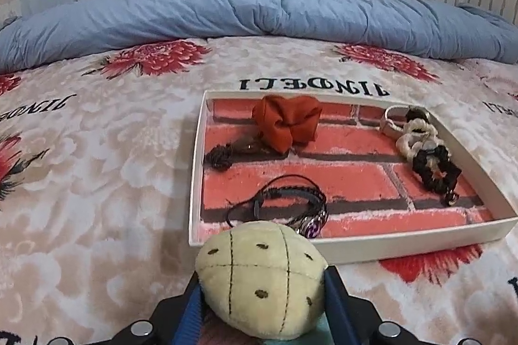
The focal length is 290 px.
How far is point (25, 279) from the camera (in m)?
0.18
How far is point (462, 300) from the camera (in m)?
0.19
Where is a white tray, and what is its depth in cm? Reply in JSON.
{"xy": [419, 240], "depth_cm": 20.5}
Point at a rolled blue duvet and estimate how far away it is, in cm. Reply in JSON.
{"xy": [255, 16], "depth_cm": 66.3}
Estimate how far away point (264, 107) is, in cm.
27.8
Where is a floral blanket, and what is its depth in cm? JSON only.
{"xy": [29, 185], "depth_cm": 25.3}
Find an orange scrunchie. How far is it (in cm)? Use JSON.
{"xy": [286, 120], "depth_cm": 28.5}
